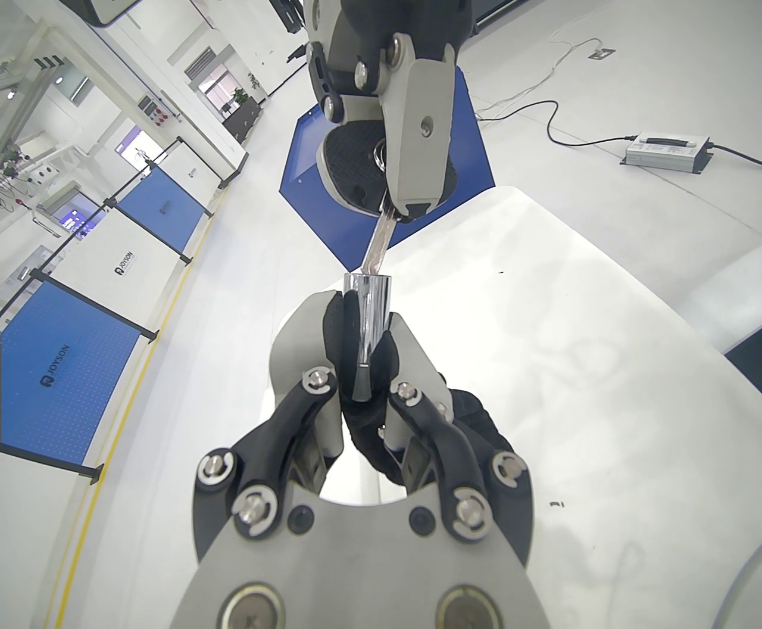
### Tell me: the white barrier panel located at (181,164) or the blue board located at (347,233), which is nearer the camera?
The blue board.

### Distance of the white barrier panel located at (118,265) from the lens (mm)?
~3076 mm.

